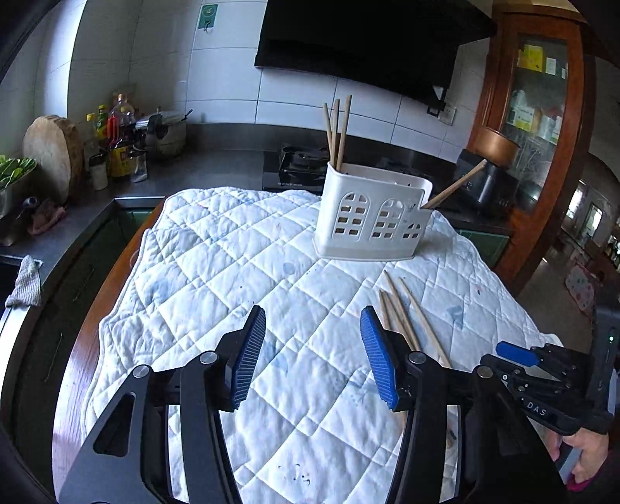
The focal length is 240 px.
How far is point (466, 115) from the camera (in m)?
0.99
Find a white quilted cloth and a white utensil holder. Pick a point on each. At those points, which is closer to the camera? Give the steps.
White quilted cloth: at (313, 433), depth ≈ 17.2 cm
White utensil holder: at (371, 217), depth ≈ 35.1 cm
Comparison: 17.2 < 35.1
Closer: white quilted cloth
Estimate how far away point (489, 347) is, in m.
0.27
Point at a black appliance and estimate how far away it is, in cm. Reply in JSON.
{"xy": [489, 191], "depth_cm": 77.8}
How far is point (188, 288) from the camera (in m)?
0.29
